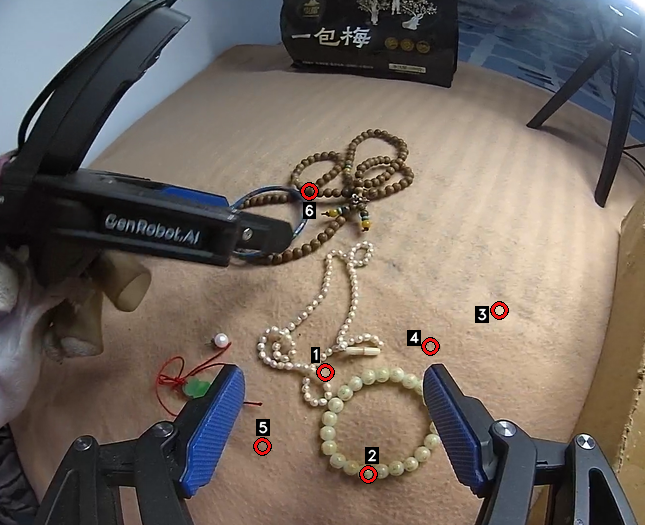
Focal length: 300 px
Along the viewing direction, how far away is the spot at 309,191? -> About 22.1 cm
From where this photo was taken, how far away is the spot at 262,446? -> About 13.4 cm
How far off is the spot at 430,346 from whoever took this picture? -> About 14.9 cm
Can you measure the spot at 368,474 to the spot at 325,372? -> About 5.9 cm
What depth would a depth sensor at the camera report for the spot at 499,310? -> About 15.2 cm
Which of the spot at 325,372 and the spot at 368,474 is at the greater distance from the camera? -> The spot at 325,372
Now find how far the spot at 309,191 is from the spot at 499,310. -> About 15.4 cm
